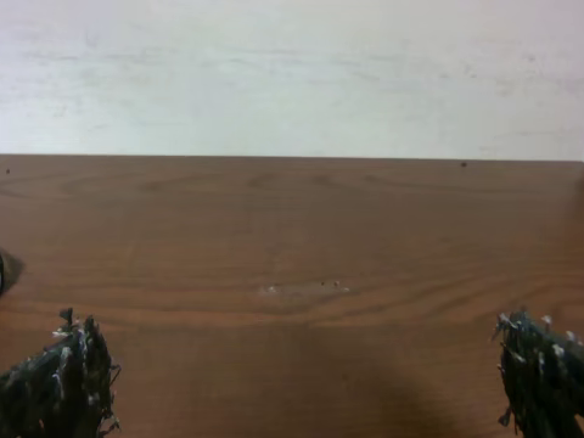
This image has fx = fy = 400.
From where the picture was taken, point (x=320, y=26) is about five hundred eighteen millimetres away.
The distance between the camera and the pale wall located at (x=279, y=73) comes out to five hundred forty-six millimetres.
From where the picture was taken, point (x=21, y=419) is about sixty-eight millimetres away.
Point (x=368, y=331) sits three hundred nineteen millimetres from the camera.
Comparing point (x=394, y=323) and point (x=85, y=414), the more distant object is point (x=394, y=323).
